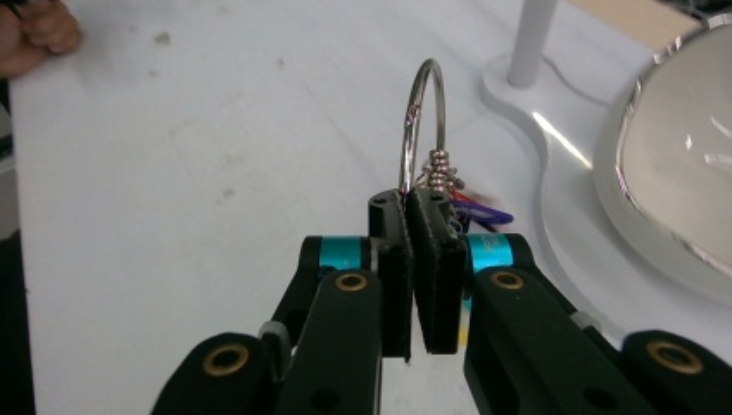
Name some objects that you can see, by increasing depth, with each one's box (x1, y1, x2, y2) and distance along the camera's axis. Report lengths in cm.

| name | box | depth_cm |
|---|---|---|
| white ceramic bowl | [594, 17, 732, 303] | 20.8 |
| white stand | [483, 55, 623, 341] | 25.5 |

